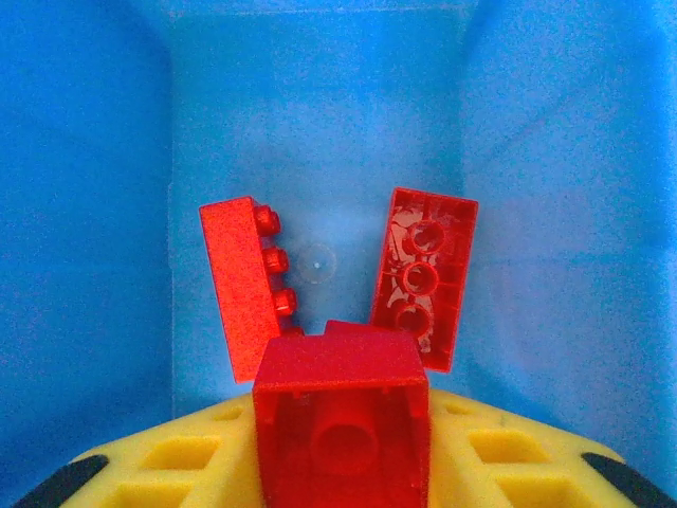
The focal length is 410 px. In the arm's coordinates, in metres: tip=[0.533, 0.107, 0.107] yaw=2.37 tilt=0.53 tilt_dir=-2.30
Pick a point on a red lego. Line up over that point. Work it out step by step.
Red lego: at (342, 397)
Where the gripper would land: (344, 410)
Offset right in the picture ≈ -0.001 m
Offset up in the picture ≈ 0.006 m
Picture right, in the arm's axes = (cos(yaw), sin(yaw)) = (cos(2.37), sin(2.37)) = (-0.717, 0.697)
Picture up, in the arm's axes = (-sin(yaw), cos(yaw)) = (-0.697, -0.717)
Move = offset right * picture right + offset up * picture up = -0.001 * (-0.717, 0.697) + 0.006 * (-0.697, -0.717) = (-0.003, -0.005) m
Target = tip + move = (0.533, 0.107) + (-0.003, -0.005) = (0.530, 0.102) m
Distance to move = sqrt((-0.003)^2 + (-0.005)^2) = 0.006 m
Already lined up (within 0.02 m)? 0.006 < 0.02, so yes
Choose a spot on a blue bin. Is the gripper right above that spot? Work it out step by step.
Blue bin: at (146, 110)
Where the gripper would land: (344, 410)
Offset right in the picture ≈ -0.075 m
Offset up in the picture ≈ 0.097 m
Picture right, in the arm's axes = (cos(yaw), sin(yaw)) = (cos(2.37), sin(2.37)) = (-0.717, 0.697)
Picture up, in the arm's axes = (-sin(yaw), cos(yaw)) = (-0.697, -0.717)
Move = offset right * picture right + offset up * picture up = -0.075 * (-0.717, 0.697) + 0.097 * (-0.697, -0.717) = (-0.014, -0.122) m
Target = tip + move = (0.533, 0.107) + (-0.014, -0.122) = (0.519, -0.015) m
Distance to move = sqrt((-0.014)^2 + (-0.122)^2) = 0.123 m
Lined up (within 0.02 m)? 0.123 >= 0.02, so no
